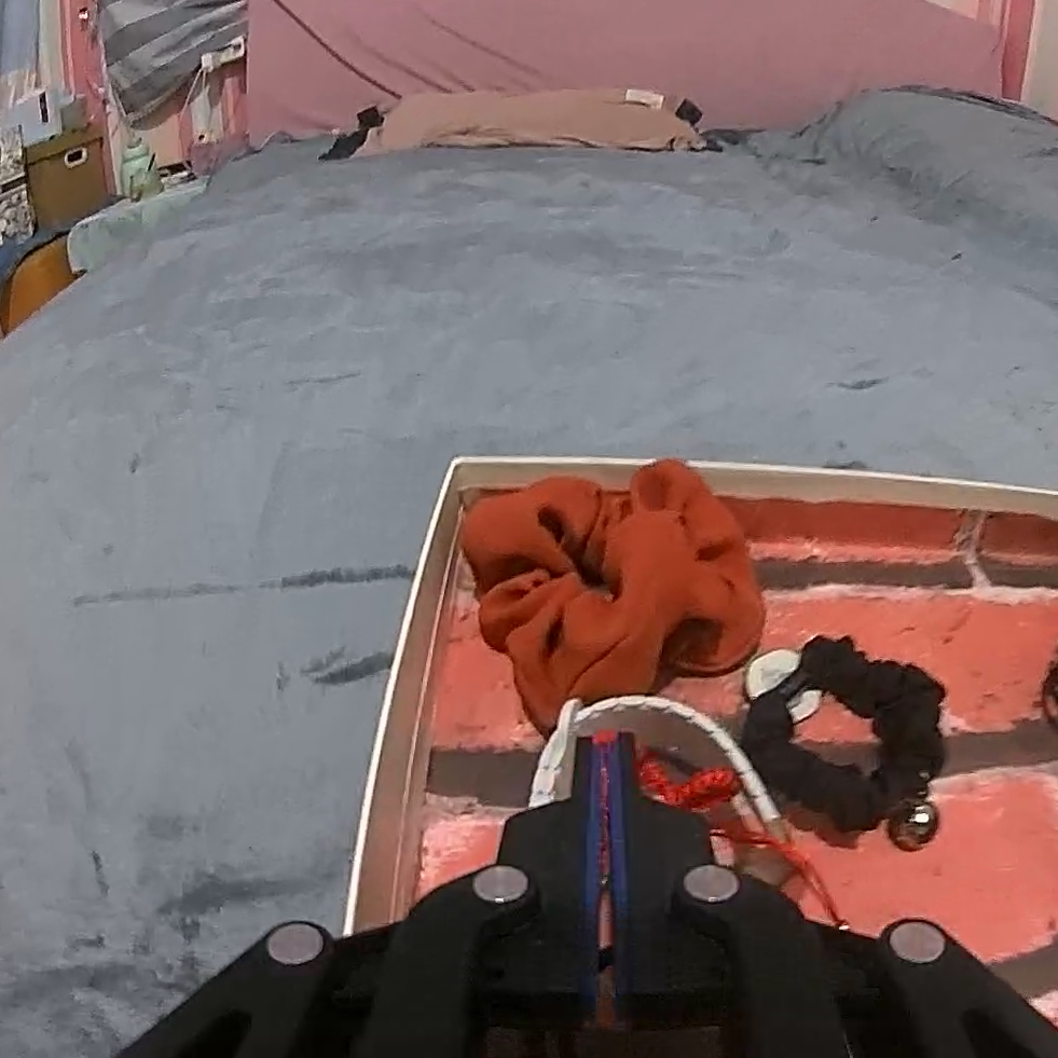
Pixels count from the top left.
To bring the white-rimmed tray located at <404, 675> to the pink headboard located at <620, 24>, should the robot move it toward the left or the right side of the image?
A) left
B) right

B

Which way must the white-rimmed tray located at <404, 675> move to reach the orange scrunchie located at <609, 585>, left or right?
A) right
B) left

A

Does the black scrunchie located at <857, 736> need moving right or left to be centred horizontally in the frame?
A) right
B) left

B

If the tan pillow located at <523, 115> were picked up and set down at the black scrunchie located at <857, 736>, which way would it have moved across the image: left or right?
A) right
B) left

A

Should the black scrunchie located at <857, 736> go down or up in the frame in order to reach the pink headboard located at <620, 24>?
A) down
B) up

B

